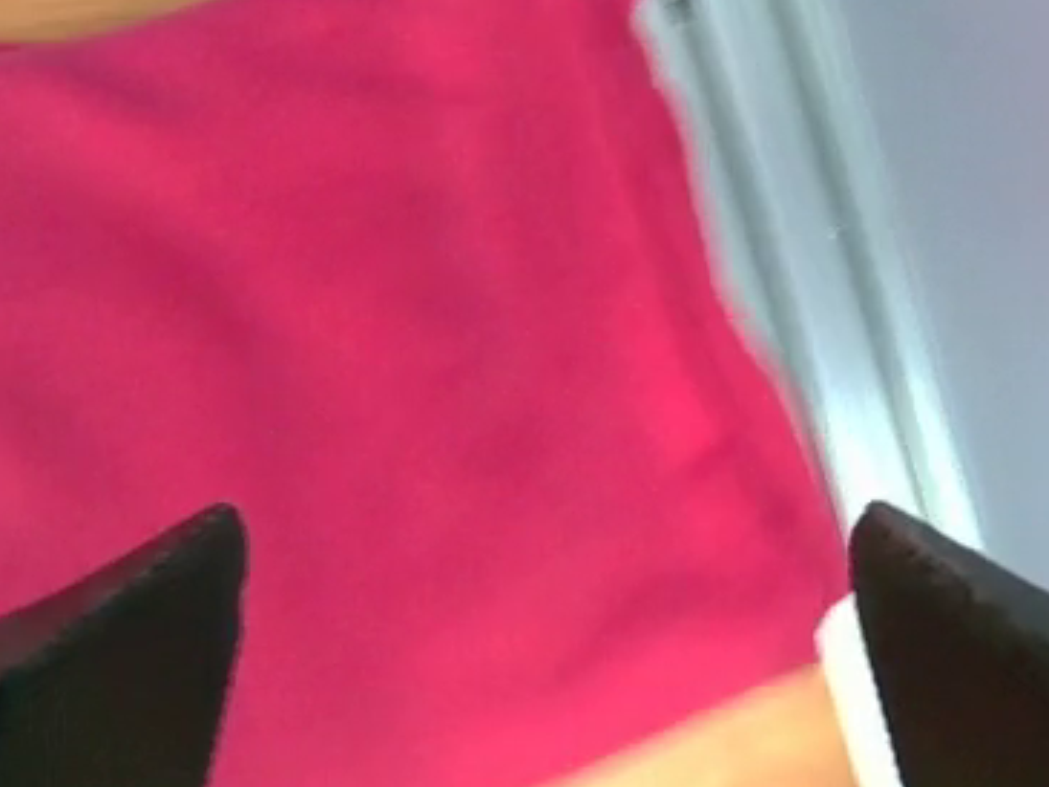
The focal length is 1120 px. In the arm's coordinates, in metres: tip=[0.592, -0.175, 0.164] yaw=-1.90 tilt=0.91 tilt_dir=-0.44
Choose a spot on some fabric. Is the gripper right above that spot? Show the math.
Fabric: pixel (326, 251)
Going straight down, the gripper lands at: (476, 485)
Offset right in the image ≈ -0.038 m
Offset up in the image ≈ 0.058 m
Image right, in the arm's axes = (cos(yaw), sin(yaw)) = (cos(-1.90), sin(-1.90)) = (-0.323, -0.946)
Image up, in the arm's axes = (-sin(yaw), cos(yaw)) = (0.946, -0.323)
Move = offset right × image right + offset up × image up = -0.038 × (-0.323, -0.946) + 0.058 × (0.946, -0.323) = (0.067, 0.017) m
New position = tip + move = (0.592, -0.175) + (0.067, 0.017) = (0.659, -0.158) m
Distance to move = √(0.067² + 0.017²) = 0.069 m
Lined up (within 0.02 m)? 0.069 ≥ 0.02, so no
